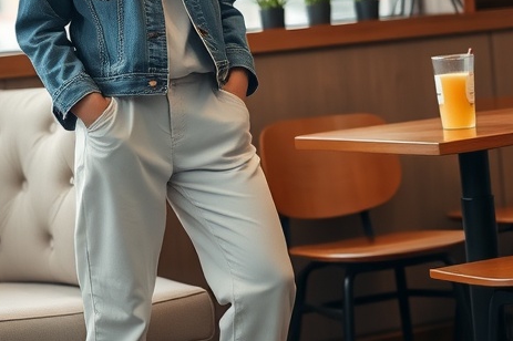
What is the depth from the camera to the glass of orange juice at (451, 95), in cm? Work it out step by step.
Edge pixels: (452, 55), (462, 130)
Physical size across the view ≈ 15.4 cm
Size in the image = √((462 − 452)² + (130 − 55)²) = 76 px
Focal length ≈ 1350 px
Distance from the camera = focal length × physical size ÷ size in the image = 1350 × 15.4 ÷ 76 = 273.6 cm
